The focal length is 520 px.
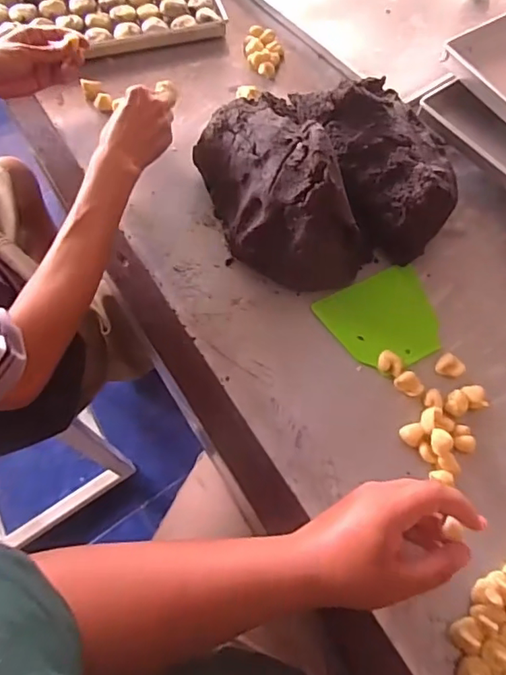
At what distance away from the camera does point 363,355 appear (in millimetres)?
543

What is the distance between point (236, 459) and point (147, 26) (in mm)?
598

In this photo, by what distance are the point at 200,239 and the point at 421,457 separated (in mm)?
326

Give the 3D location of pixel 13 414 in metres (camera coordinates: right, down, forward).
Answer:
(-0.290, 0.086, 0.677)

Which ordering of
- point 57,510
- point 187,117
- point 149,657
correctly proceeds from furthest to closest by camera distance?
point 57,510 → point 187,117 → point 149,657

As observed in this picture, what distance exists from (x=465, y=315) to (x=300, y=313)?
0.580 ft

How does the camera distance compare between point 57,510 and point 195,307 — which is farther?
point 57,510

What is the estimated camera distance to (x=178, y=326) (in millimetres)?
560

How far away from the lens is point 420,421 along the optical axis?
0.510 metres

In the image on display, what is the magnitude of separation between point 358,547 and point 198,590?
0.117 meters

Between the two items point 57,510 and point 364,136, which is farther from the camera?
point 57,510

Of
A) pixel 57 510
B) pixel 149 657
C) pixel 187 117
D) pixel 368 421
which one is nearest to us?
pixel 149 657

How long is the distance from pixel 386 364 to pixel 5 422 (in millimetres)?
464

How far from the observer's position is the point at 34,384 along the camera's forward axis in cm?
49.2

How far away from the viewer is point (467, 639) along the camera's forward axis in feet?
1.490

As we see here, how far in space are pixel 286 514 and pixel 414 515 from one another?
4.81 inches

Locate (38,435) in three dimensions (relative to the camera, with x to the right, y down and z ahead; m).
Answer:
(-0.268, 0.115, 0.704)

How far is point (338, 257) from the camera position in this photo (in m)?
0.549

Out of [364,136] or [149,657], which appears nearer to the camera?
[149,657]

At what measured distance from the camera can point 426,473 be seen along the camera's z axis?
50.6 centimetres

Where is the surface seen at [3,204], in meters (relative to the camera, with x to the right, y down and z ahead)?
(-0.419, -0.227, 0.866)

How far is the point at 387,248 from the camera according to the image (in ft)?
1.824

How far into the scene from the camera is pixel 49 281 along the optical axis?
489mm
